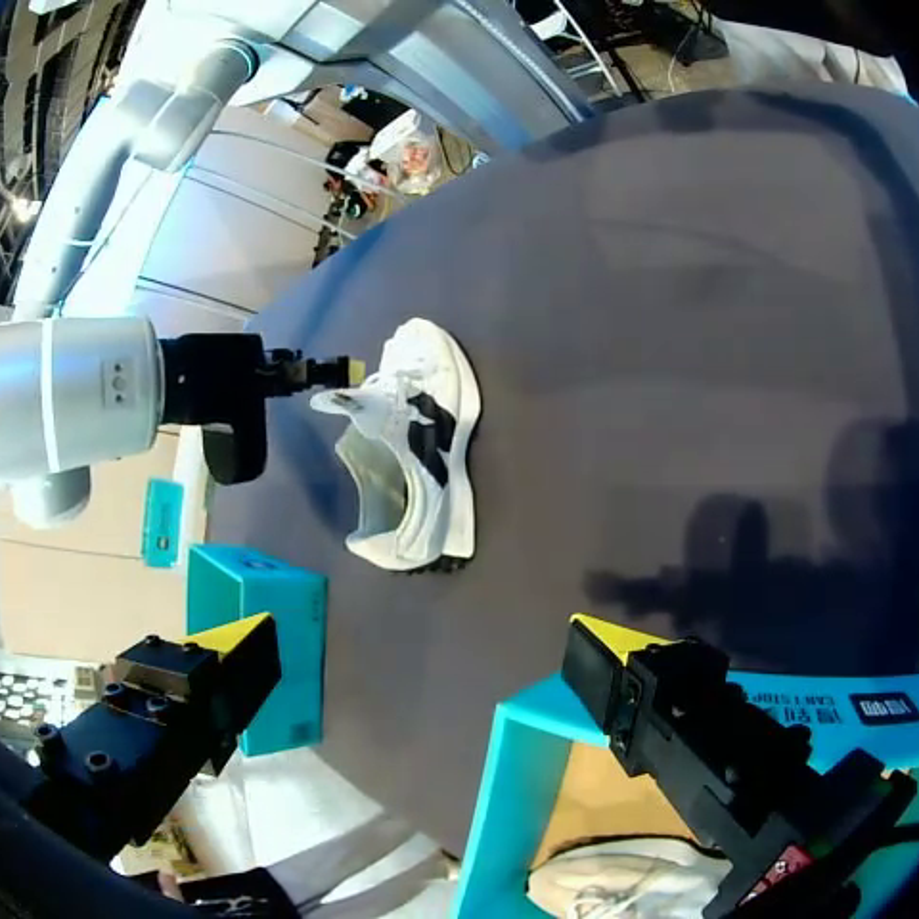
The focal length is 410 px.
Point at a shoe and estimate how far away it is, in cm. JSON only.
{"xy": [403, 448], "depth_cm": 37.8}
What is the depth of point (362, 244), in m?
0.690
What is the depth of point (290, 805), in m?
0.620
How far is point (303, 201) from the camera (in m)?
2.328
